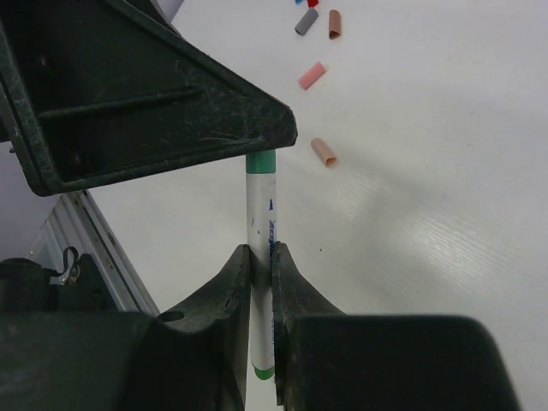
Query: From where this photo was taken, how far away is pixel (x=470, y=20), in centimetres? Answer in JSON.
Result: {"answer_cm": 28.0}
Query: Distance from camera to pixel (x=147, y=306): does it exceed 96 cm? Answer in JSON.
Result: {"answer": false}
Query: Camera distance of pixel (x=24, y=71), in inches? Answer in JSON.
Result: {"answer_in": 3.8}
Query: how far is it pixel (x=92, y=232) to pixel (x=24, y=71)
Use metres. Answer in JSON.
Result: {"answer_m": 0.493}
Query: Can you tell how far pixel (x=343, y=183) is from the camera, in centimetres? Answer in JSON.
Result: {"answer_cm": 30.2}
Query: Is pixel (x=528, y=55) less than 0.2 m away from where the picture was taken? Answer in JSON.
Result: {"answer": false}
